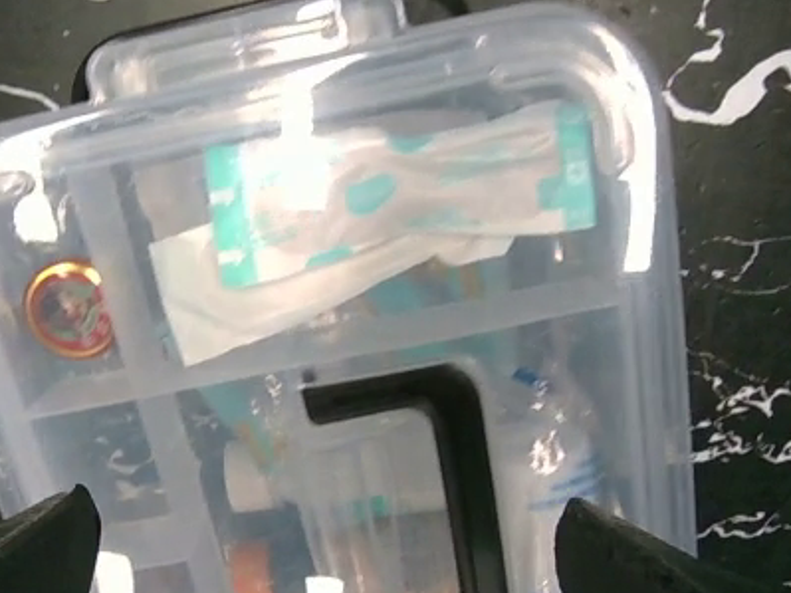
Compute the lateral displacement of the small round tin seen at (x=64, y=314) from the center of the fingertips.
=> Left 6.4cm.
you're the gripper. is the lid seen at (x=326, y=294) less than 3.2cm from your fingertips? (Y/N)
=> N.
How far must the end effector move forward until its tips are level with the small round tin?
=> 6.0cm.
